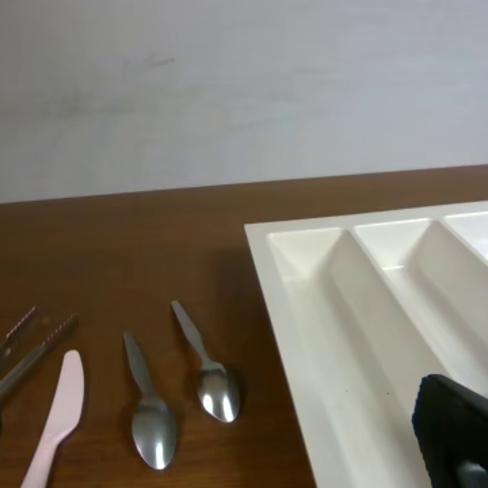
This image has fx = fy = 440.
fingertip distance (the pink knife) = 24.2 centimeters
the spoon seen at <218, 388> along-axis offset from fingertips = 15.4 centimeters
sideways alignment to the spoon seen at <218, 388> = 0.6 centimeters right
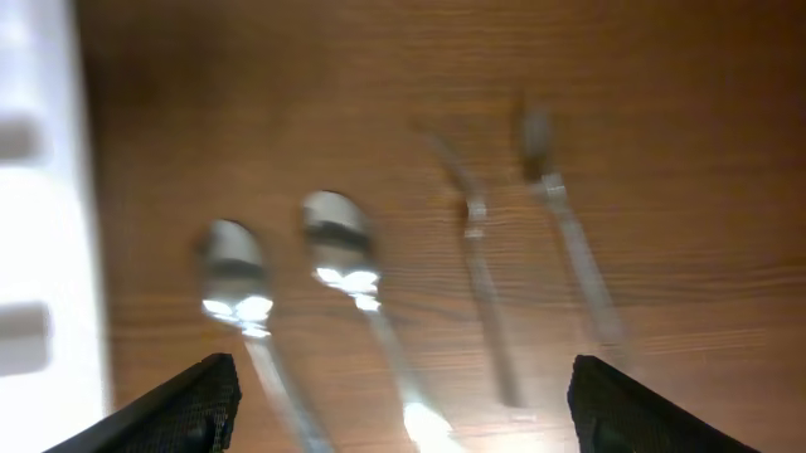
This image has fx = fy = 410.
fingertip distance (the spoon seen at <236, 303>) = 18.6 centimeters
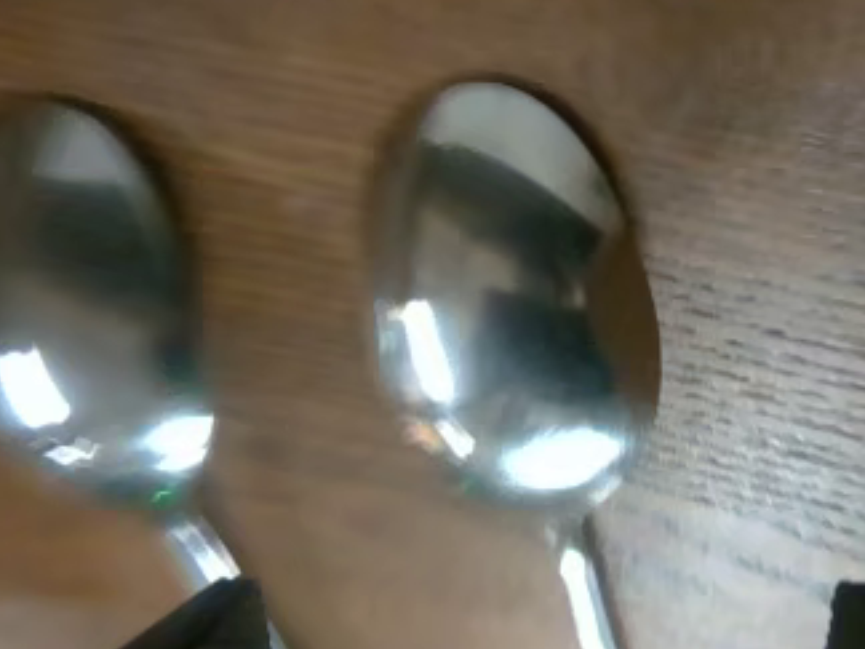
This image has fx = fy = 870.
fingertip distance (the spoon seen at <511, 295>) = 5.1 centimeters
